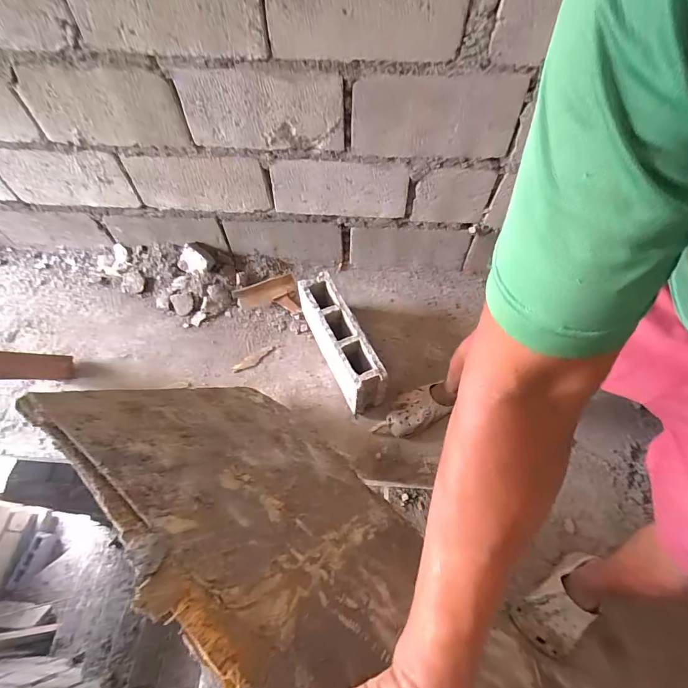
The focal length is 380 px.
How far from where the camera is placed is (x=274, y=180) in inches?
46.57

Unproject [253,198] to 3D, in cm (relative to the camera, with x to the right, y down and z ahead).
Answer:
(-29.8, -48.1, 124.6)

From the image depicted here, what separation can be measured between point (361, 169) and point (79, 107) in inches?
31.20

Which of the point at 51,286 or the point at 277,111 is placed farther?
the point at 51,286

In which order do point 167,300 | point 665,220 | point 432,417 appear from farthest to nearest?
point 167,300, point 432,417, point 665,220

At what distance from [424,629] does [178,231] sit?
1456 mm

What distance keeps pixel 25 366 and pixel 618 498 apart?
1729 millimetres

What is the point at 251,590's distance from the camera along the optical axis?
1.615 ft

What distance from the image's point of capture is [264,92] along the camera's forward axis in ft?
3.10

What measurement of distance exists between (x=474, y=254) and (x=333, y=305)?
1.872ft

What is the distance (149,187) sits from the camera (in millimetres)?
1248

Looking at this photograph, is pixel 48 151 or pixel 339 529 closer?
pixel 339 529

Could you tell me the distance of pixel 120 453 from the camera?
57.4 cm

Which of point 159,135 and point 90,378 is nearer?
point 159,135

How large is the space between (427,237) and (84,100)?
1072mm

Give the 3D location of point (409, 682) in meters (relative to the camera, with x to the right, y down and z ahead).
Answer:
(0.047, 0.243, 0.271)

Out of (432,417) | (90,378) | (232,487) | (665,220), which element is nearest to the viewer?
(665,220)

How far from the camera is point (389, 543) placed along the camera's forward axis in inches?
32.16

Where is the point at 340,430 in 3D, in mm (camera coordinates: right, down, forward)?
(-11, 268, 1167)

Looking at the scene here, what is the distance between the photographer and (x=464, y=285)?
145.6 centimetres

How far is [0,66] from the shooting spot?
3.181 feet

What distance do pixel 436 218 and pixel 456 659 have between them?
118.9cm

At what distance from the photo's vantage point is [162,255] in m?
1.48
